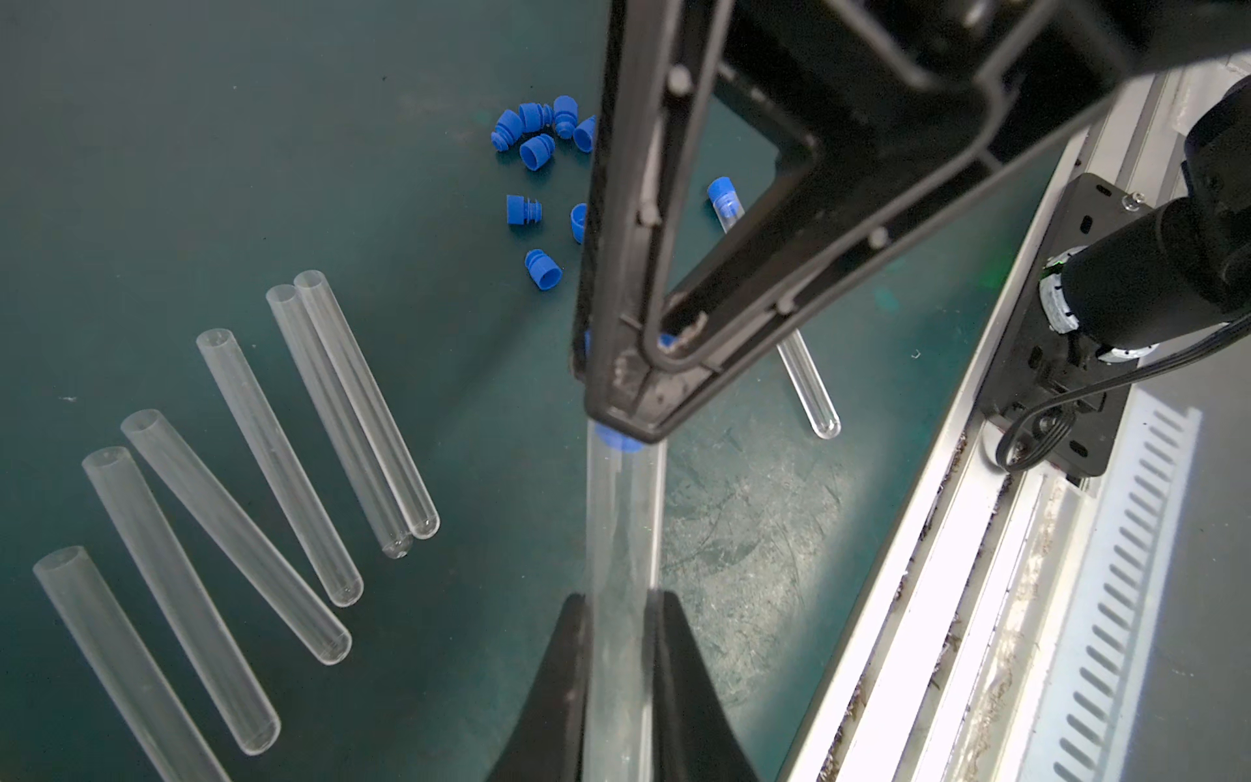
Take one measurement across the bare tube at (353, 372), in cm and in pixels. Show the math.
Actual size ≈ 15.6 cm
Endpoints: (305, 271), (431, 535)
Apparent size = sqrt((431 - 305)^2 + (535 - 271)^2) = 293 px
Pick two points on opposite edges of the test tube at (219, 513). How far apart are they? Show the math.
Actual size ≈ 15.6 cm
Endpoints: (133, 413), (343, 658)
Apparent size = sqrt((343 - 133)^2 + (658 - 413)^2) = 323 px
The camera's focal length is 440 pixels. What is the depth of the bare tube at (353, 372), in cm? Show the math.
Depth = focal length * actual size / apparent size = 440 * 15.6 / 293 = 23.4 cm
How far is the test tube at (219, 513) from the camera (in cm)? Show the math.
Depth = focal length * actual size / apparent size = 440 * 15.6 / 323 = 21.3 cm
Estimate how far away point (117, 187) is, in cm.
25.1
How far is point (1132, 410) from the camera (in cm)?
26.1
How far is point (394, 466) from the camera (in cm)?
21.9
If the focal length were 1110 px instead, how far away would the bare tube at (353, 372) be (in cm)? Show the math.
Depth = focal length * actual size / apparent size = 1110 * 15.6 / 293 = 59.1 cm
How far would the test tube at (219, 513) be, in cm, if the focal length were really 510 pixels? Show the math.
Depth = focal length * actual size / apparent size = 510 * 15.6 / 323 = 24.6 cm
